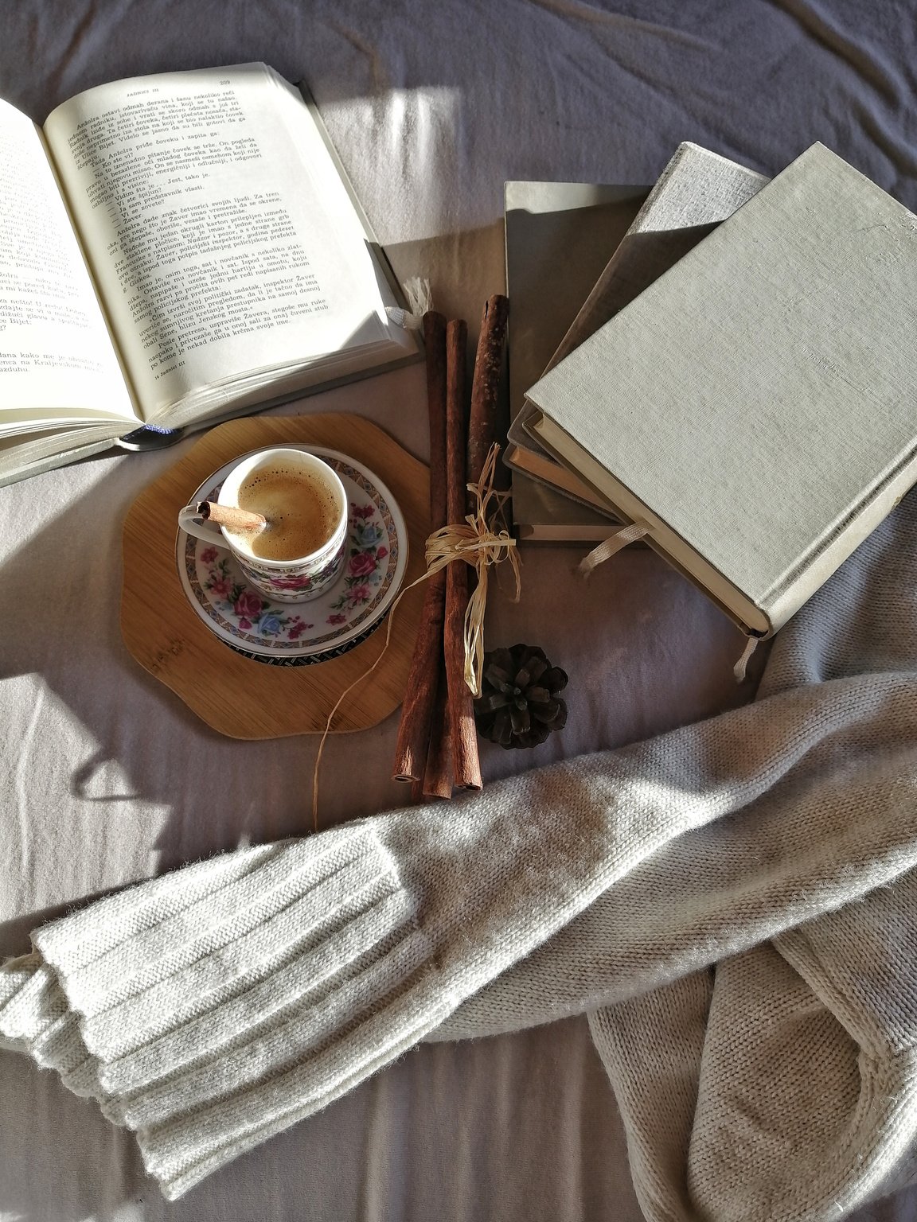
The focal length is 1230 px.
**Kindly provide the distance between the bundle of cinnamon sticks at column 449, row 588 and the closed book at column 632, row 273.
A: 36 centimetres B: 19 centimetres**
B

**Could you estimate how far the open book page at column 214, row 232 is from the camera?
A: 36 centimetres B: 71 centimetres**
B

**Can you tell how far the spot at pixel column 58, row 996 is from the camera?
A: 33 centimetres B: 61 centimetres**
B

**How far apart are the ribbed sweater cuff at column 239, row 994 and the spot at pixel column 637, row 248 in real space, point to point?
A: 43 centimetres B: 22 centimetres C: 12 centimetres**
A

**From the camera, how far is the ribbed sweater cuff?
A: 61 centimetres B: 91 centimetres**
A

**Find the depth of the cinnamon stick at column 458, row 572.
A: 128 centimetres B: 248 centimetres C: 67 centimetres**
C

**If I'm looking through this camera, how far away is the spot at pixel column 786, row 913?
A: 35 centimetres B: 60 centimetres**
B

